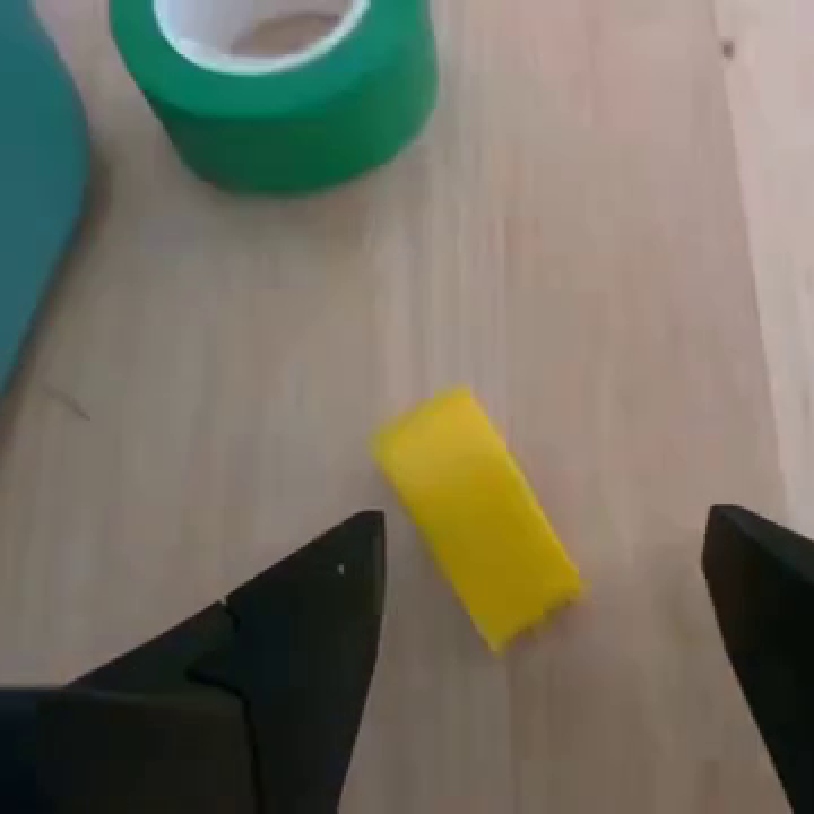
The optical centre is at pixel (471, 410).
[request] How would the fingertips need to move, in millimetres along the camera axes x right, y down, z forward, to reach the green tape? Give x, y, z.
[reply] (-47, -79, 24)
